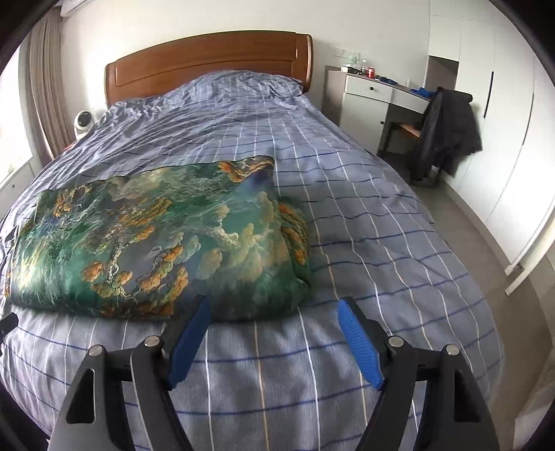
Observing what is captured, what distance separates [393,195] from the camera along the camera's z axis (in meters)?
0.371

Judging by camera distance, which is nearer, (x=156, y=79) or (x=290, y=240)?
(x=290, y=240)

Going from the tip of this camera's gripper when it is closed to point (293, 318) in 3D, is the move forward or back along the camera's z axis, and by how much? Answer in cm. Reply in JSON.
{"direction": "forward", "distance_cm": 8.1}

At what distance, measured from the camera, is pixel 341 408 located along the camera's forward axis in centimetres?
14.2

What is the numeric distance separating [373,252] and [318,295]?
109 mm

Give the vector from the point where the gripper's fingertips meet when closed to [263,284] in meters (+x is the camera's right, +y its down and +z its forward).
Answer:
(-0.009, 0.002, 0.054)

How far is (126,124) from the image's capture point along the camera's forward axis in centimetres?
90.6

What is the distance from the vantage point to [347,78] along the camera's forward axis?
113.5cm

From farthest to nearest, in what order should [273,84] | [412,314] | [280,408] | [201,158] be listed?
[273,84] > [201,158] > [412,314] > [280,408]

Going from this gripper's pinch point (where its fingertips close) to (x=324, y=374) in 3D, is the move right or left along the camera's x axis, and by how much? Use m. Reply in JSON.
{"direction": "right", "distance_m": 0.047}

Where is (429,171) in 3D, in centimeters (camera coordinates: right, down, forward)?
(125.7, -54.2, 132.1)

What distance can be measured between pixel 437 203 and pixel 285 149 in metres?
1.573

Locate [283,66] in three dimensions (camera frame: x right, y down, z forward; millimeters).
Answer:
(82, -1380, 1292)

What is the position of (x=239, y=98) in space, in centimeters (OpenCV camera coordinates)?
(-20.2, -85.3, 108.0)

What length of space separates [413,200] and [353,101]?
52.85 inches

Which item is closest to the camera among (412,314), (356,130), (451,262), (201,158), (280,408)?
(280,408)

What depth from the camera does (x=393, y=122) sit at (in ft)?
5.001

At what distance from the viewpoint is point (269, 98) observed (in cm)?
107.8

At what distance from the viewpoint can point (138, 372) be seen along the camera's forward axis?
0.169ft

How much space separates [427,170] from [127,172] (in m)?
1.877

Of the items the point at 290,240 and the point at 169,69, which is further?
the point at 169,69

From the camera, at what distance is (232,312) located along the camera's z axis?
0.597 feet

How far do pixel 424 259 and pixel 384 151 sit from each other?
196.3 centimetres

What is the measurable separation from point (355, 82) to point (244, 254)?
161.5cm

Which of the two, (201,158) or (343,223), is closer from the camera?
(343,223)

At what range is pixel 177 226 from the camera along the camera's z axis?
8.40 inches

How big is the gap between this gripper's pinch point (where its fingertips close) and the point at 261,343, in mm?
88
